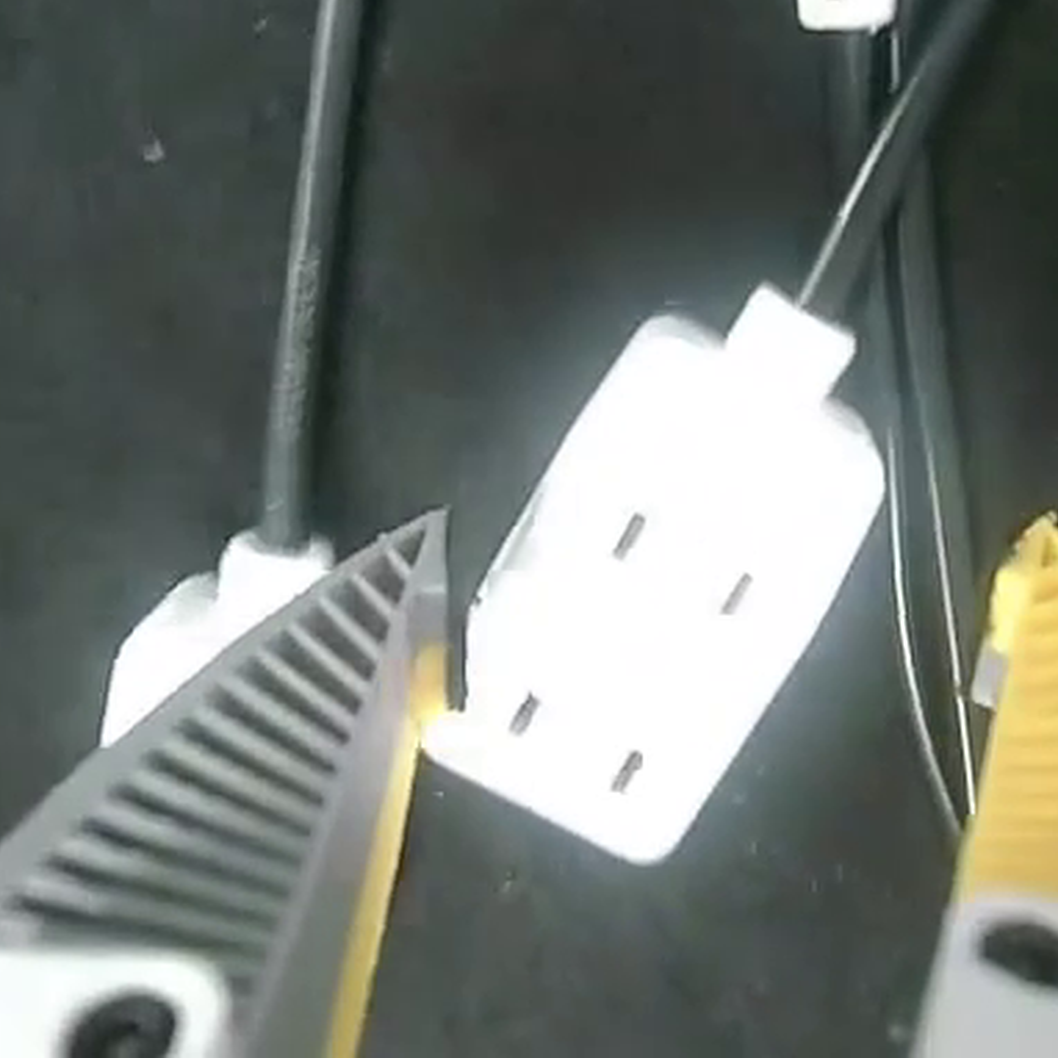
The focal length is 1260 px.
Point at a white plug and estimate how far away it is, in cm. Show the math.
Position in the image: (666, 574)
Edge pixels: (533, 809), (813, 319)
Span in pixels = sqrt((813 - 533)**2 + (809 - 319)**2) = 564 px
Physical span ~ 5.4 cm
Distance = focal length * physical span / span in pixels = 1260 * 5.4 / 564 = 12.1 cm
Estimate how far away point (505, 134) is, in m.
0.12
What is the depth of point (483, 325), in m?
0.13
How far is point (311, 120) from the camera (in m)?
0.13
